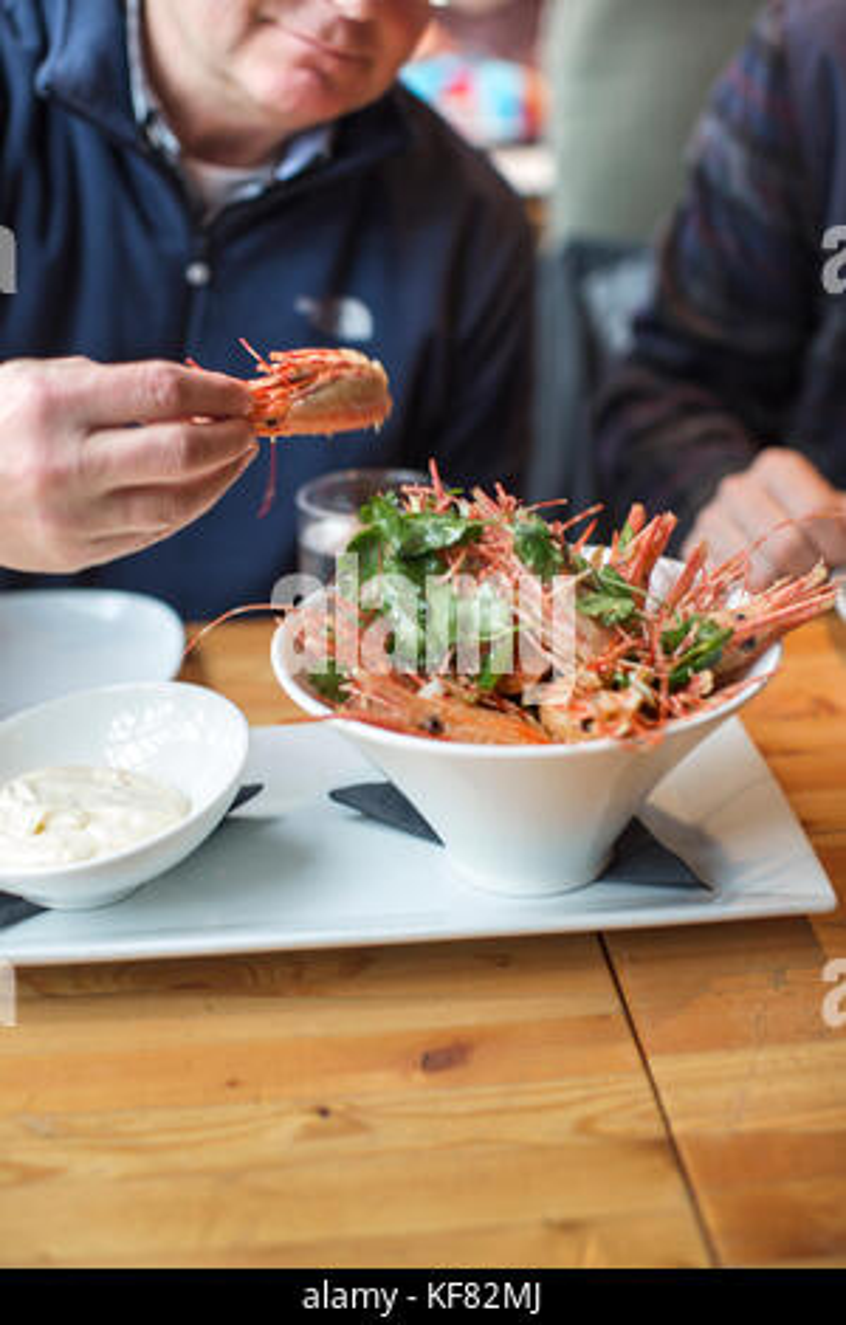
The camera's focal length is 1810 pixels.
Input: How long would a straight line from the white ceramic bowl located at (525,790) to the bowl of prawns located at (528,672) be in centimeters? Digits only.
Output: 5.3
Input: the bowl of prawns located at (528,672) how wide
Give it in centimeters. Digits only.
Output: 18.0
